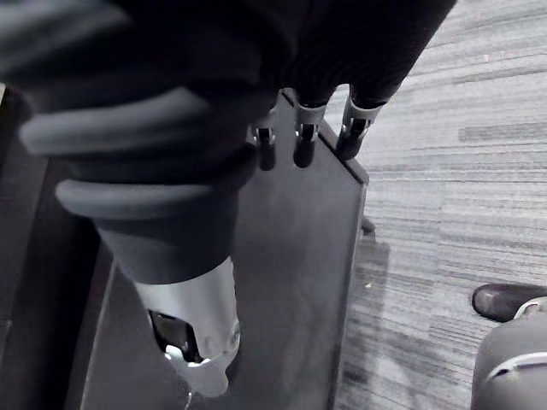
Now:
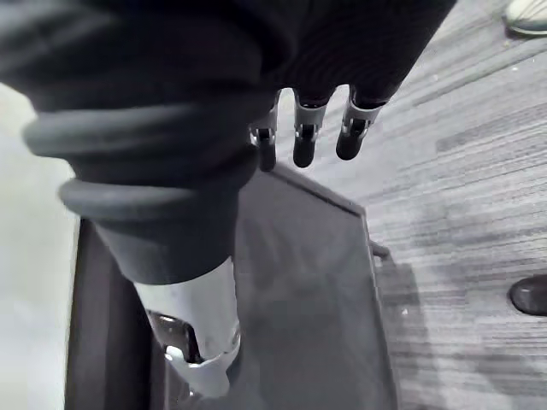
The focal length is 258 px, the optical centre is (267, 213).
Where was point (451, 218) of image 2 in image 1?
[446, 211]
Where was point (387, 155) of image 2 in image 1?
[407, 129]
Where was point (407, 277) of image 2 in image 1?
[382, 255]
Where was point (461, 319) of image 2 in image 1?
[418, 306]
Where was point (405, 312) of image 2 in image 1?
[369, 285]
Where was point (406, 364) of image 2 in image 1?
[354, 330]
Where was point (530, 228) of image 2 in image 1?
[516, 241]
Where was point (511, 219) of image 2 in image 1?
[502, 228]
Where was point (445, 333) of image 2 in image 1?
[399, 313]
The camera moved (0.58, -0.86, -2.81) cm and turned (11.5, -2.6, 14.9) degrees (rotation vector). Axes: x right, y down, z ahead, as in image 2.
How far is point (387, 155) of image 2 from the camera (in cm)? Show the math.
Match in image 1: (407, 129)
Lens distortion: small
Corrected for the turn = (407, 129) rotated by (-11.5, 2.6, -14.9) degrees = (395, 149)
Shift in x = 395 - 387 = 8 px, too small to triangulate
Estimated depth ≈ 69.5 cm
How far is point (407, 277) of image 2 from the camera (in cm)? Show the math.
Match in image 1: (382, 255)
Lens distortion: small
Corrected for the turn = (382, 255) rotated by (-11.5, 2.6, -14.9) degrees = (416, 276)
Shift in x = 416 - 407 = 9 px, too small to triangulate
Estimated depth ≈ 60.5 cm
